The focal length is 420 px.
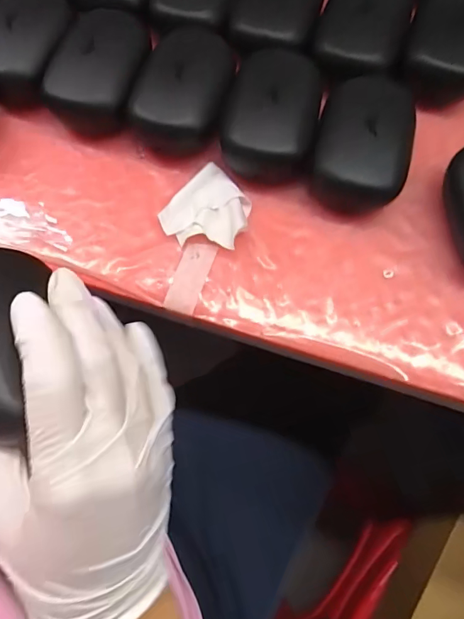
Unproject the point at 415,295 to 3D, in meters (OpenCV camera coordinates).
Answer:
(0.111, -0.008, 0.254)

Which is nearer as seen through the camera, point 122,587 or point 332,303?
point 122,587

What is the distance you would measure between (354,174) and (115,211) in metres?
0.152

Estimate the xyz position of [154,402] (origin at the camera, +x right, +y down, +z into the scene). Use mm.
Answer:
(-37, 44, 197)

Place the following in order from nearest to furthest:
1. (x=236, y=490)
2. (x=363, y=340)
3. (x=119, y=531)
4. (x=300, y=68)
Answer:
(x=119, y=531), (x=363, y=340), (x=300, y=68), (x=236, y=490)

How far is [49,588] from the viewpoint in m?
0.157

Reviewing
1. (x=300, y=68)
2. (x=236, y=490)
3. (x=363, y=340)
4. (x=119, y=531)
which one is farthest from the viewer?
(x=236, y=490)

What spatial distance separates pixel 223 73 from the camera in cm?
27.1

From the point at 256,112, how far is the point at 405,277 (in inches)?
5.38

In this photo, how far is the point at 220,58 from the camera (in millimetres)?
274

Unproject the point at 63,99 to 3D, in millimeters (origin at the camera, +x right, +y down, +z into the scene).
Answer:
(-109, -137, 272)

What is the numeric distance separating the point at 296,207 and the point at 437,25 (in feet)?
0.512

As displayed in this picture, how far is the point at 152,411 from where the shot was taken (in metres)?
0.194

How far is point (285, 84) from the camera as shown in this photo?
262mm

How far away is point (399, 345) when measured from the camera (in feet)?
0.800

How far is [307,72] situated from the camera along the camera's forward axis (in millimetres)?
272

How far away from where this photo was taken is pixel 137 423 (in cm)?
17.9

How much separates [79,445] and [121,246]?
0.147 m

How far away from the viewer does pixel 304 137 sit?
10.15 inches

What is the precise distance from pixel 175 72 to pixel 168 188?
0.238 ft

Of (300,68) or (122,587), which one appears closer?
(122,587)

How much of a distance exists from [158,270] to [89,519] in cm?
14.8

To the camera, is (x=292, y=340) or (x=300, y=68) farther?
(x=300, y=68)
